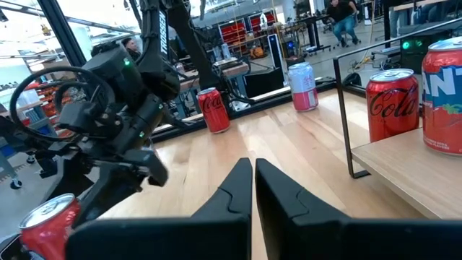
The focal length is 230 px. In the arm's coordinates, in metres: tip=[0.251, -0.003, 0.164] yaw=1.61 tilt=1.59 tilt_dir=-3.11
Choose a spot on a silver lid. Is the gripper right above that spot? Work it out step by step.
Silver lid: pixel (50, 209)
Going straight down, the gripper lands: below the picture
Offset right in the picture ~ -0.235 m
Offset up in the picture ~ 0.114 m
Picture right, in the arm's axes = (cos(yaw), sin(yaw)) = (cos(1.61), sin(1.61)) = (-0.039, 0.999)
Picture up, in the arm's axes = (-sin(yaw), cos(yaw)) = (-0.999, -0.039)
Move = offset right * picture right + offset up * picture up = -0.235 * (-0.039, 0.999) + 0.114 * (-0.999, -0.039) = (-0.105, -0.239) m
New position = tip + move = (0.251, -0.003) + (-0.105, -0.239) = (0.146, -0.242) m
Distance to move = sqrt((-0.105)**2 + (-0.239)**2) = 0.261 m
Lined up (within 0.02 m)? 0.261 >= 0.02, so no
